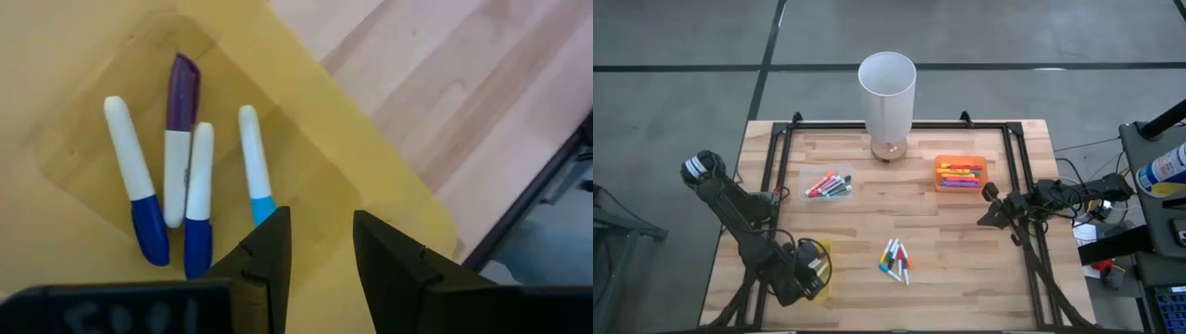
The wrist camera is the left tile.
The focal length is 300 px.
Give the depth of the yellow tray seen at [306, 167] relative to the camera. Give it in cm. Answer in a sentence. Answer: Looking through the camera, the yellow tray seen at [306, 167] is about 18.3 centimetres away.
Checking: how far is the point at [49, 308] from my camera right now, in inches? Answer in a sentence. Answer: The range from the camera to the point at [49, 308] is 1.4 inches.
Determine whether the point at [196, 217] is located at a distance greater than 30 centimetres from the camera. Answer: no
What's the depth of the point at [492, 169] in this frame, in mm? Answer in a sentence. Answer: The estimated depth of the point at [492, 169] from the camera is 225 millimetres.
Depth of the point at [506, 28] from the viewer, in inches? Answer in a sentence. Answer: The depth of the point at [506, 28] is 8.3 inches.
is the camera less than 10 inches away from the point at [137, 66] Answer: yes
